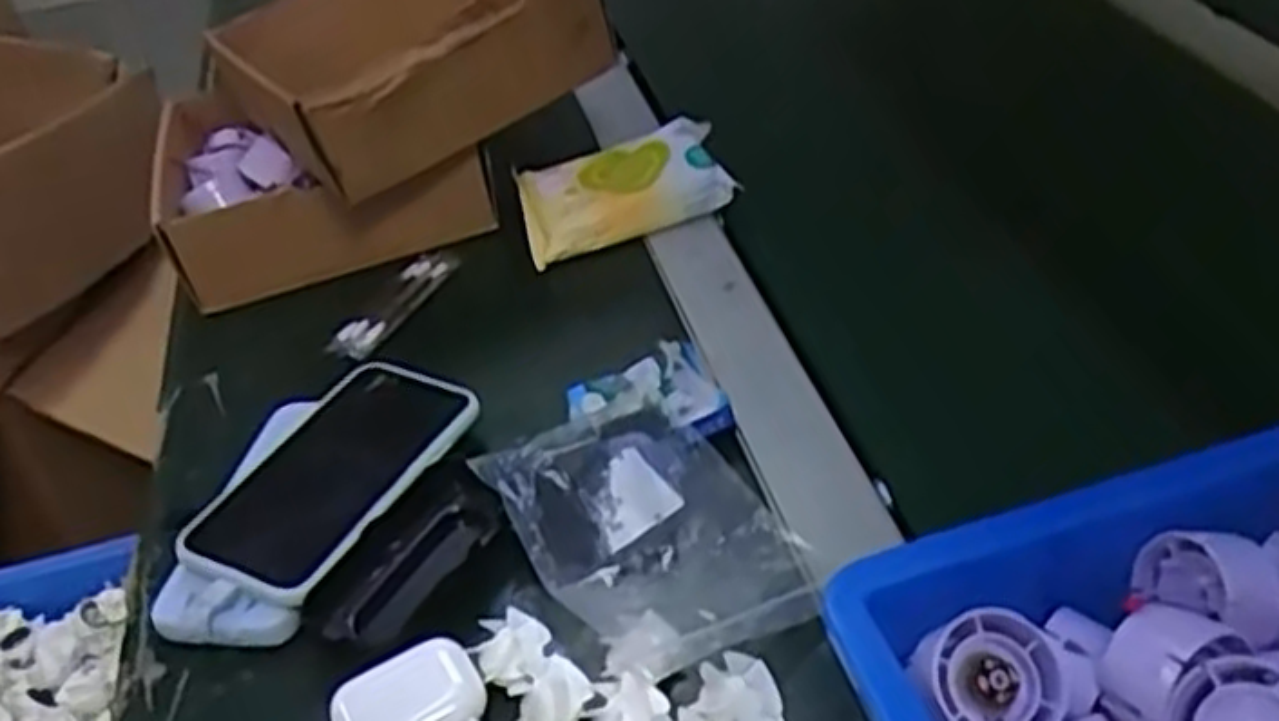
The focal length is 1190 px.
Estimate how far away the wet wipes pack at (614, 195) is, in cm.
77.6
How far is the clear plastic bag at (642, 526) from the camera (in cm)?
53.6
